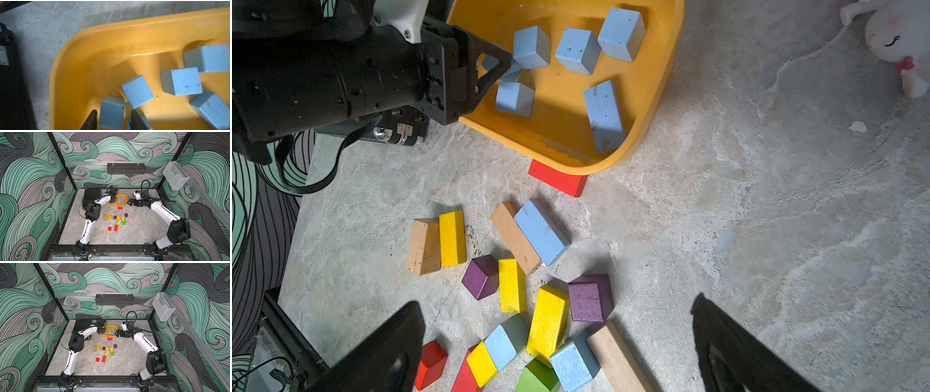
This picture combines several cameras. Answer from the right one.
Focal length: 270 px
if the hand moves 26 centimeters straight ahead, does it still fall short of the red block at [557, 181]

no

Are the gripper and the red block at [557, 181] aligned to within 3 centimeters?

no

